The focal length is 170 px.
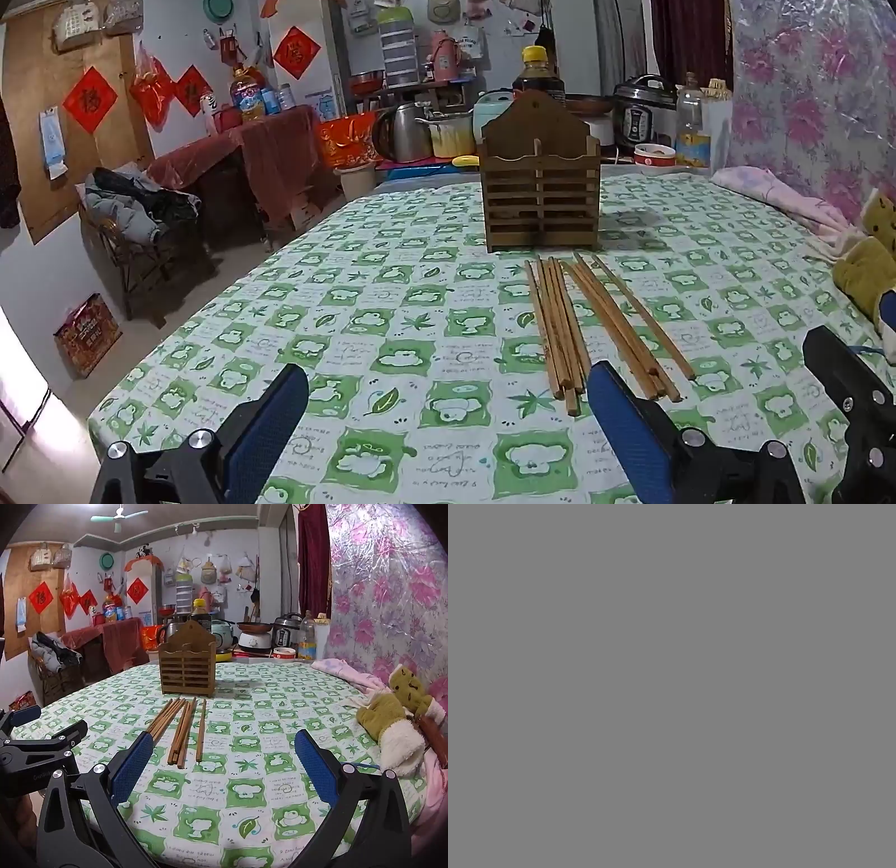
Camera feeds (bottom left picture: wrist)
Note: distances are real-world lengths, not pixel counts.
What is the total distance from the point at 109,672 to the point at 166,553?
2.208 metres

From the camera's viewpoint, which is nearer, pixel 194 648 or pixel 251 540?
pixel 194 648

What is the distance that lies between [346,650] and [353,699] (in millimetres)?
402

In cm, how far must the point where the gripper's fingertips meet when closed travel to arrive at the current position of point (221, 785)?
10.0

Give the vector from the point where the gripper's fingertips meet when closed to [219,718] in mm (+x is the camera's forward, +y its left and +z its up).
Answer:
(214, 12, -34)

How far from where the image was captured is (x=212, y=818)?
0.134m

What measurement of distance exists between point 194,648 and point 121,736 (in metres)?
0.311

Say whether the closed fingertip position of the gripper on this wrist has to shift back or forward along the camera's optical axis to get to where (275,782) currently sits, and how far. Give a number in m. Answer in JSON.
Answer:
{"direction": "forward", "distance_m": 0.051}

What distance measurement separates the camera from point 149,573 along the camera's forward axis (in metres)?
2.097

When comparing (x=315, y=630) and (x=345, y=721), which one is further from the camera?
(x=315, y=630)

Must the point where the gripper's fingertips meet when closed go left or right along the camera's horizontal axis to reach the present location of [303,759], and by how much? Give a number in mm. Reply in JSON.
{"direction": "right", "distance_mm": 49}

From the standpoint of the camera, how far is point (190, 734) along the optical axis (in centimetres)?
28.6

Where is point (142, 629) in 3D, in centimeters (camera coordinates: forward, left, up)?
(217.2, 116.8, 76.1)

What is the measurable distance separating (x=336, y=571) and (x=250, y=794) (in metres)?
0.938

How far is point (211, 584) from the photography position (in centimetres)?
238.5

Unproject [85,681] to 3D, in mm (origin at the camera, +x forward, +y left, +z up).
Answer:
(1895, 1995, 29)

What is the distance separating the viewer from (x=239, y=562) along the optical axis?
2.185 metres

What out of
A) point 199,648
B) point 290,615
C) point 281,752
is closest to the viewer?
point 281,752

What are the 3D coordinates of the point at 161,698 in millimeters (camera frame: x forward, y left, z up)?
(432, 166, -40)

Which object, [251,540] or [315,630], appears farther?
[251,540]

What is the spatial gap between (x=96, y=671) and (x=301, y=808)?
2754 millimetres

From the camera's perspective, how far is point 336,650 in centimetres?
72.3

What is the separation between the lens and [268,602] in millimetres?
2253

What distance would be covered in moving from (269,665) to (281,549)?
7.477ft

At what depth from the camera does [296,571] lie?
2009 mm

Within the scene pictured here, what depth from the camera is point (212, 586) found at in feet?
7.822

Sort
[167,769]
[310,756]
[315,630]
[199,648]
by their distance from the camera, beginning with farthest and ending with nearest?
1. [315,630]
2. [199,648]
3. [167,769]
4. [310,756]
